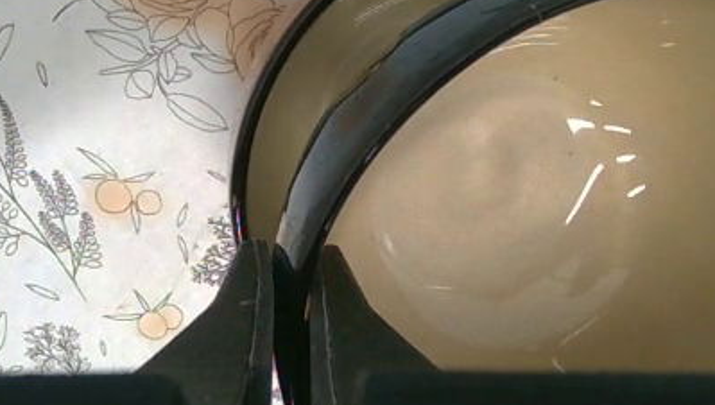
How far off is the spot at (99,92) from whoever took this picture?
22 centimeters
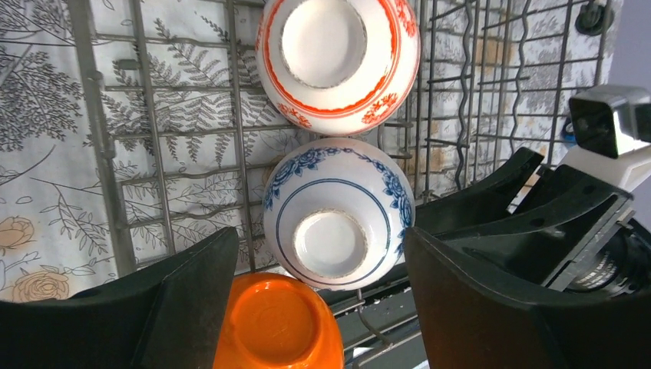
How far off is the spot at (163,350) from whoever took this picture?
8 centimeters
